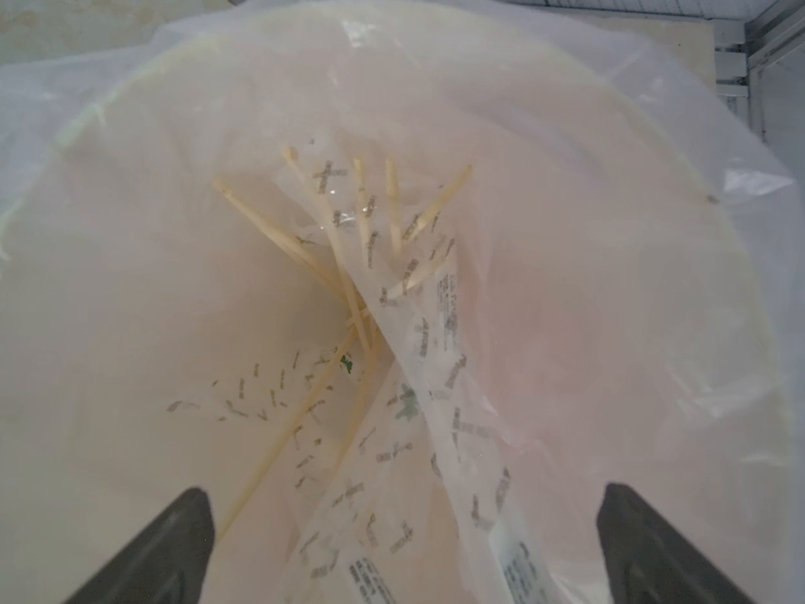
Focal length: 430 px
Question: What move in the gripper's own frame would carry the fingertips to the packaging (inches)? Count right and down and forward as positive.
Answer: [-3.7, -0.4, 1.4]

